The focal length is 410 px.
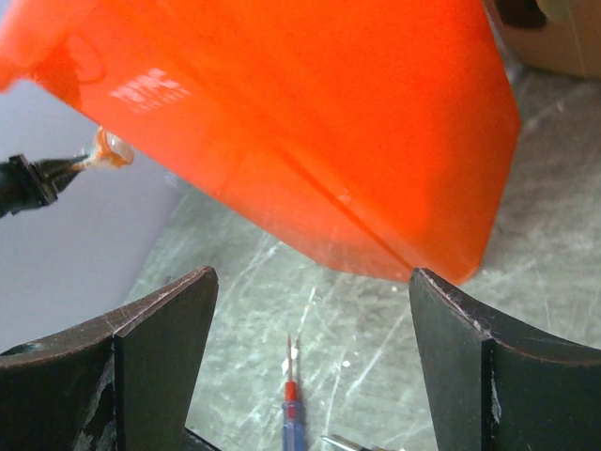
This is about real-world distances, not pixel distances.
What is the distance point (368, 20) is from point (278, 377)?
0.395 meters

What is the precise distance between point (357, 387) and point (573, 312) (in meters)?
0.212

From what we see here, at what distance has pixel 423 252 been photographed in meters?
0.340

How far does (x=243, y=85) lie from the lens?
0.716 ft

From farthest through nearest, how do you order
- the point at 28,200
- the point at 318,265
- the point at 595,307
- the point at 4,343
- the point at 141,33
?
the point at 4,343
the point at 28,200
the point at 318,265
the point at 595,307
the point at 141,33

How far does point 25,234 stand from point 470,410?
0.862 meters

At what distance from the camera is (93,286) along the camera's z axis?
0.840m

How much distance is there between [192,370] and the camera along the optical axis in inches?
5.01

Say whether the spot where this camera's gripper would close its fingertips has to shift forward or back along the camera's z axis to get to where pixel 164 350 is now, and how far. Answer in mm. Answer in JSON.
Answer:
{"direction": "back", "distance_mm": 44}

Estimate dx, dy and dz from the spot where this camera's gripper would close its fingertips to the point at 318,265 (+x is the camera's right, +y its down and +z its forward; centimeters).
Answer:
(2.0, 3.4, 38.8)

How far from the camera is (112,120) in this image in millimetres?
315

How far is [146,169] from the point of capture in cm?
92.0

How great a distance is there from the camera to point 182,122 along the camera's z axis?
271 millimetres

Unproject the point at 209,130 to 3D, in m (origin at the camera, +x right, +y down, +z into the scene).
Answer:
(-0.057, -0.061, 0.263)

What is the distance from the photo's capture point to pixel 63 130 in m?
0.809

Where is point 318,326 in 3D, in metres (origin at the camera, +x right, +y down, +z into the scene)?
(0.022, 0.120, 0.484)

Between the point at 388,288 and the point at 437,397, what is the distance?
0.342m

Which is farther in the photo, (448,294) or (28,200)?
(28,200)

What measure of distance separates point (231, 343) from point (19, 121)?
1.872ft

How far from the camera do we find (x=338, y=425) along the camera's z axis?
40.4 cm

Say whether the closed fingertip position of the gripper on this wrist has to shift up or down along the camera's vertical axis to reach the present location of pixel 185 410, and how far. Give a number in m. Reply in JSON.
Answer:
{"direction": "down", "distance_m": 0.035}

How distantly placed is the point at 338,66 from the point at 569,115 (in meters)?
0.310

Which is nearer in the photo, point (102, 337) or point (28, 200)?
point (102, 337)

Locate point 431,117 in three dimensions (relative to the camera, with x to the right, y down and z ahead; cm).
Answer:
(9.9, -8.1, 30.2)

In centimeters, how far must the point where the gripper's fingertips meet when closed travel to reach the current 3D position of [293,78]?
12.5

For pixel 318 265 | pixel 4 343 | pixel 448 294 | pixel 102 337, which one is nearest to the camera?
pixel 102 337

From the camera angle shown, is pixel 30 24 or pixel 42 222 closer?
pixel 30 24
